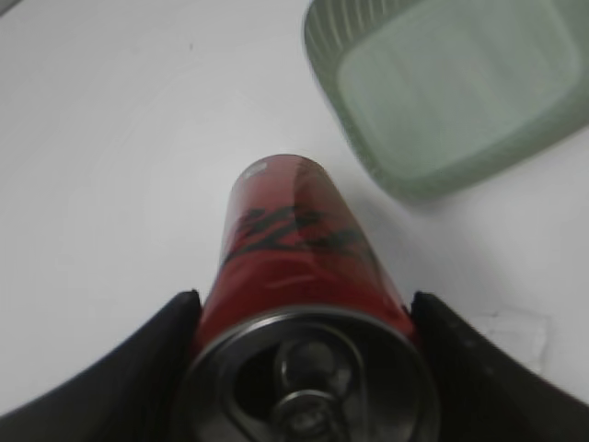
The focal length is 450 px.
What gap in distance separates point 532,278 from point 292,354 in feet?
1.047

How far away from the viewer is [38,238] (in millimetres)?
388

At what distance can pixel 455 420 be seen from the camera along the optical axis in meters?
0.091

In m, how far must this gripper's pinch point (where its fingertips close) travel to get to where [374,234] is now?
0.251

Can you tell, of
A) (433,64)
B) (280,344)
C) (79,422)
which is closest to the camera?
(79,422)

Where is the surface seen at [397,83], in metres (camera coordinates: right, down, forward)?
(0.082, -0.098, 0.362)

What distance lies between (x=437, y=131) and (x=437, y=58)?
5.8cm

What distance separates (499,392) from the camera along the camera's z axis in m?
0.075

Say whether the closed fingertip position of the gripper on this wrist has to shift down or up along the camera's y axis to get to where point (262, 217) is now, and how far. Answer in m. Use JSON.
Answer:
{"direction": "up", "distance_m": 0.028}

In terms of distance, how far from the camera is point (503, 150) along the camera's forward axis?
354 mm

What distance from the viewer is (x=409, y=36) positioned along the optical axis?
1.187ft

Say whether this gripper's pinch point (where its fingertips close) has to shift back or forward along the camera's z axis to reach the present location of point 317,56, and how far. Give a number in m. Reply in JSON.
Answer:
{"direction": "forward", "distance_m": 0.214}

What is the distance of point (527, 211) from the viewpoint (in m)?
0.354

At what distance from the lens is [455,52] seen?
1.179 ft

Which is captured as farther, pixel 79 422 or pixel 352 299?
pixel 352 299

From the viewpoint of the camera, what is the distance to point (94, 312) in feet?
1.251

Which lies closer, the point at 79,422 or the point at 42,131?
the point at 79,422

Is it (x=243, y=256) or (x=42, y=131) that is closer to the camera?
(x=243, y=256)

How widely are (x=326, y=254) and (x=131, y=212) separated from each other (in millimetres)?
311

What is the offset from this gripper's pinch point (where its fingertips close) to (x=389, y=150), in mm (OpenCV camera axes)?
(74, -76, 241)

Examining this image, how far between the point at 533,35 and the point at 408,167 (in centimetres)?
13.9

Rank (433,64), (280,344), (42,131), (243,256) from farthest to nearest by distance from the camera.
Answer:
(42,131), (433,64), (243,256), (280,344)

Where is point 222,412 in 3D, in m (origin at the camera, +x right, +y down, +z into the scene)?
(-0.015, 0.042, 0.093)

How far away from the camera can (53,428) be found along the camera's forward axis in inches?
2.44

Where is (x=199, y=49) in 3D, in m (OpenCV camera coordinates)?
(-0.080, -0.131, 0.380)

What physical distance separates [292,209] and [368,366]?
53 millimetres

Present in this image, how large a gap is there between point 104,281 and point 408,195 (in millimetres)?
261
